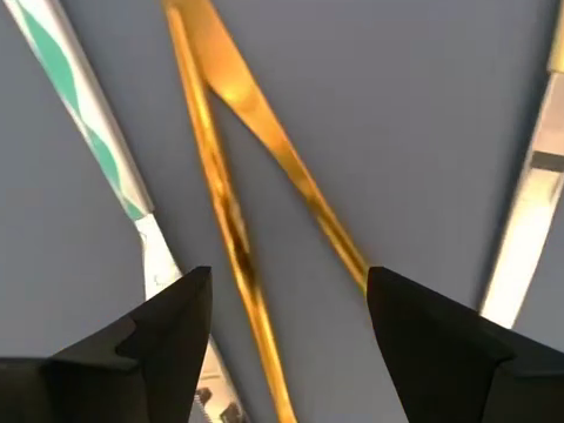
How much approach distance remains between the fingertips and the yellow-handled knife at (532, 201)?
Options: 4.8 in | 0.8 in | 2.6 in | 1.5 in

0.8 in

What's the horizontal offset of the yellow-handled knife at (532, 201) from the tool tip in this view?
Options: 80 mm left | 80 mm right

80 mm right

